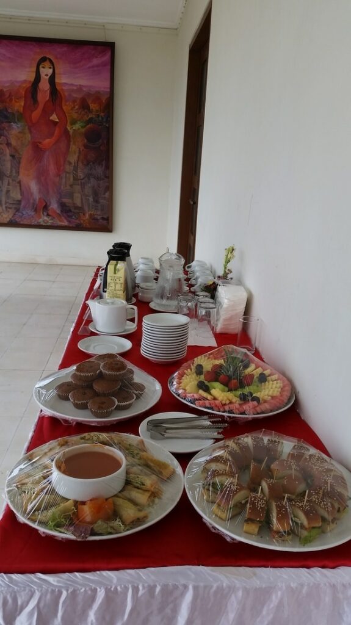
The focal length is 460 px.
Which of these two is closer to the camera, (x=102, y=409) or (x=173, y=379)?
(x=102, y=409)

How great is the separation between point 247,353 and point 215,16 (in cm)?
221

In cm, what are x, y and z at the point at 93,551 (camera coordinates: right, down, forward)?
(-12, 36, 69)

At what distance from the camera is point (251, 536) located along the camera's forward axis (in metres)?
0.71

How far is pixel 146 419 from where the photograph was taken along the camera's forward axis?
102 centimetres

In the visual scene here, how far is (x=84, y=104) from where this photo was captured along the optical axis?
5047 mm

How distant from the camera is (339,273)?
1.00 metres

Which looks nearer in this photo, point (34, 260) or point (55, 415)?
point (55, 415)

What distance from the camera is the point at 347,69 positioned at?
98 centimetres

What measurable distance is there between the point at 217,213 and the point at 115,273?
99cm

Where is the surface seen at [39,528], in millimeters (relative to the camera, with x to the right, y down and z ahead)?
(-200, 320, 685)

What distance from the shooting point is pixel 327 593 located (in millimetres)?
690

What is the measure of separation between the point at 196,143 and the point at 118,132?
1.47m

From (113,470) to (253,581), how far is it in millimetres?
272

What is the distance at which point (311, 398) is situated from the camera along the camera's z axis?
1116 millimetres

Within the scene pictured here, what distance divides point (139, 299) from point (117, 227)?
11.9 ft

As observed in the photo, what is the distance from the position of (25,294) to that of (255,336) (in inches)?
125

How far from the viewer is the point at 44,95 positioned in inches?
197

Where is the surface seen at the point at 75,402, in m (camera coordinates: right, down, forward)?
(-0.22, 0.20, 1.03)

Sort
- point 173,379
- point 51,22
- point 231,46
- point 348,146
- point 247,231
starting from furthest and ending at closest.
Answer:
point 51,22 > point 231,46 > point 247,231 > point 173,379 > point 348,146

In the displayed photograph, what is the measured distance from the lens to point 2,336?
3.27 metres

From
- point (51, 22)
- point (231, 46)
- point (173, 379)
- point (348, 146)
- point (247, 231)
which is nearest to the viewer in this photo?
point (348, 146)

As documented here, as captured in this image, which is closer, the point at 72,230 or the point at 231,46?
the point at 231,46
